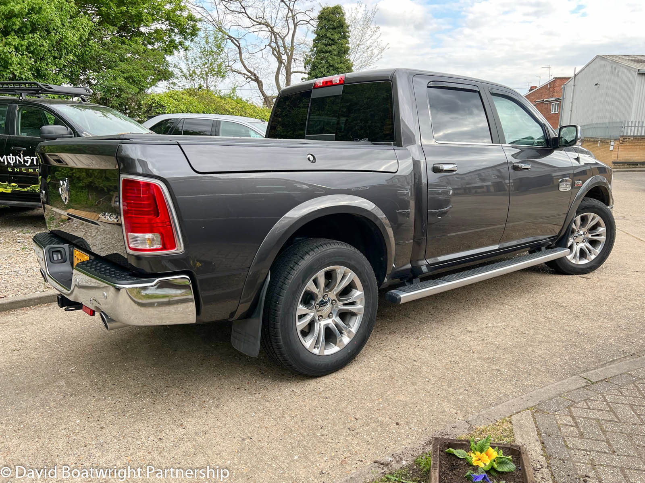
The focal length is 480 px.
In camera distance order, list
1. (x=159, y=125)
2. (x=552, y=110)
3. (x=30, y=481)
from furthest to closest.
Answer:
(x=552, y=110)
(x=159, y=125)
(x=30, y=481)

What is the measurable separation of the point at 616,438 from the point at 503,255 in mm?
2099

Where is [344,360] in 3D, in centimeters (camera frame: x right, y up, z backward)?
(14, -78, -315)

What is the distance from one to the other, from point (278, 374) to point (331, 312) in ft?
1.78

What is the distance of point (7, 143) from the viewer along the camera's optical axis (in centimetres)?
682

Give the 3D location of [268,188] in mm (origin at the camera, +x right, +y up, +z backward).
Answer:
(-296, 287, -2650)

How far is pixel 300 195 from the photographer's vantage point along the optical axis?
9.18 feet

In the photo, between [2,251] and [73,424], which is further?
[2,251]

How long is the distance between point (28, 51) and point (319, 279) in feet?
36.5

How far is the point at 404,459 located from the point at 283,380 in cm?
101

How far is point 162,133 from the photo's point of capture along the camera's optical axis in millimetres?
9508

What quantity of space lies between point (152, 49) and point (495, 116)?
633 inches

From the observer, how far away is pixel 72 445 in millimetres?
2422

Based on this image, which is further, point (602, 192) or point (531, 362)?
point (602, 192)

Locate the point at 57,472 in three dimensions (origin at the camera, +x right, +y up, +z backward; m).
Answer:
(-1.23, -1.07, -2.25)

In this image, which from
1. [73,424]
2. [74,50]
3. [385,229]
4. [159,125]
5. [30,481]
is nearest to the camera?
[30,481]

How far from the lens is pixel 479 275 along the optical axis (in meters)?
3.89

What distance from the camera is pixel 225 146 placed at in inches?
99.9

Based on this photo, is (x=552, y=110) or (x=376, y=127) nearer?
(x=376, y=127)

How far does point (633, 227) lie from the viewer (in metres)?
8.39

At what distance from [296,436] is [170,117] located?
8325 millimetres

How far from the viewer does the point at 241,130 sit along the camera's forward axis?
30.9 feet

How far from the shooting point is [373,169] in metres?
3.18
